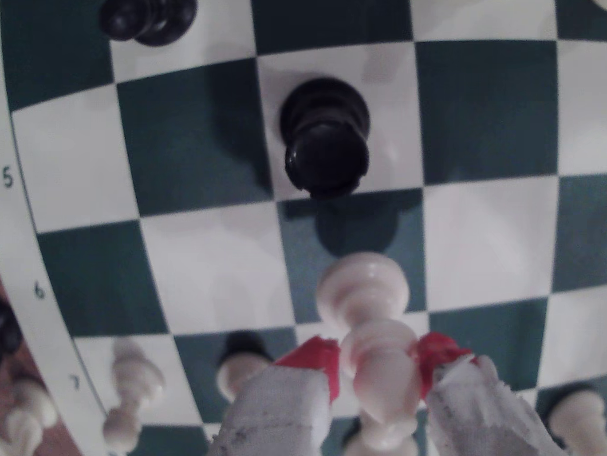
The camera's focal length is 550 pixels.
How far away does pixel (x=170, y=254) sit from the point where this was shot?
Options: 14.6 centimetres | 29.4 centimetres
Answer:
14.6 centimetres
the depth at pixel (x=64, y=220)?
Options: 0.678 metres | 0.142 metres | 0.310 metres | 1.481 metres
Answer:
0.142 metres
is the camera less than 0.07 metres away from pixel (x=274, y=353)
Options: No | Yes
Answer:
No
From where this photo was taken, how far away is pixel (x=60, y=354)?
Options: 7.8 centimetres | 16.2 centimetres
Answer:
16.2 centimetres
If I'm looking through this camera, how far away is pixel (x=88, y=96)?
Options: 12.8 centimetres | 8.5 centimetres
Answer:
12.8 centimetres
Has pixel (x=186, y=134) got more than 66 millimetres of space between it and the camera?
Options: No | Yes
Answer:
Yes
